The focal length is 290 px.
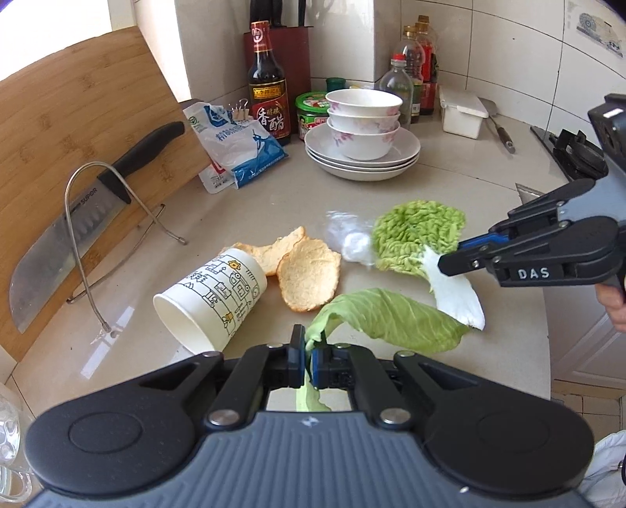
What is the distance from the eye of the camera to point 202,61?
0.40m

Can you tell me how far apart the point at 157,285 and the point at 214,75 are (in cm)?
40.2

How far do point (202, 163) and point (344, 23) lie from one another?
0.41 meters

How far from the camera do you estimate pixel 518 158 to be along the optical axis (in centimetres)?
50.2

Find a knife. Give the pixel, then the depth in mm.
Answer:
(78,219), 222 mm

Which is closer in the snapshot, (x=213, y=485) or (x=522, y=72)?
(x=213, y=485)

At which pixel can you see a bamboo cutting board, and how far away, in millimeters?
[78, 129], 217 millimeters

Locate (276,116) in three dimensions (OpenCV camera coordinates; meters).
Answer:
(-0.059, -0.263, 0.474)

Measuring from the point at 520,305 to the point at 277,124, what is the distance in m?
0.47

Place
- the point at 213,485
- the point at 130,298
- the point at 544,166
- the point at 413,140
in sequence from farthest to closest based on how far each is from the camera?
the point at 544,166
the point at 413,140
the point at 130,298
the point at 213,485

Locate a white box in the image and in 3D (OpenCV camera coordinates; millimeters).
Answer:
(462, 113), at (335, -329, 518)

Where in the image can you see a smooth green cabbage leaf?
[391, 319]

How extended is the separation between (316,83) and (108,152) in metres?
0.47

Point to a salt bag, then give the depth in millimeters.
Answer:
(239, 145), 409 millimeters

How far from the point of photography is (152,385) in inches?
2.83

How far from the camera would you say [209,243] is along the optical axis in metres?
0.34

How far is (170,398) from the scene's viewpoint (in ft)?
0.21

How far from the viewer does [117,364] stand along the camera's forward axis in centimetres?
22.8

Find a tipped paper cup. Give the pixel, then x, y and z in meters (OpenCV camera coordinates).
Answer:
(213, 299), at (-0.072, 0.027, 0.209)

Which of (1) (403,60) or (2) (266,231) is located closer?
(2) (266,231)

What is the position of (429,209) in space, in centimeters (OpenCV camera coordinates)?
(10.3, -4.6, 23.4)

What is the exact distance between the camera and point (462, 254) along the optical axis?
195 millimetres

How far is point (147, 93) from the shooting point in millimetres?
285
